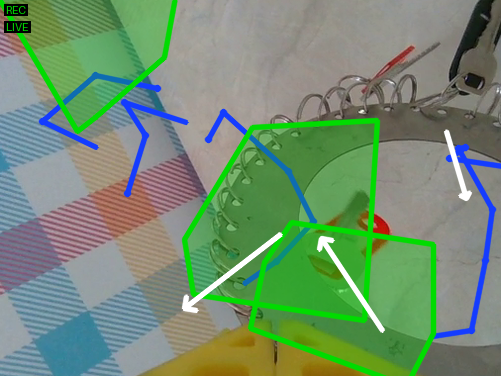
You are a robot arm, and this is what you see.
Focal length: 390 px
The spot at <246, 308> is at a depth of 11 centimeters.
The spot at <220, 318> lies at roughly 74 centimeters from the camera.
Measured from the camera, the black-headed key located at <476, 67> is 19 centimeters away.
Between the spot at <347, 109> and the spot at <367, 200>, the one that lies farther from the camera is the spot at <367, 200>.
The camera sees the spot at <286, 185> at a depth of 14 centimeters.
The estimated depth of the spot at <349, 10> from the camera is 26 centimeters.
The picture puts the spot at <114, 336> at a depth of 66 centimeters.
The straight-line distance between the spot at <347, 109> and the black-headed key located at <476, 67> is 8 centimeters.
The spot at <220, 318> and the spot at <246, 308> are 67 centimeters apart.
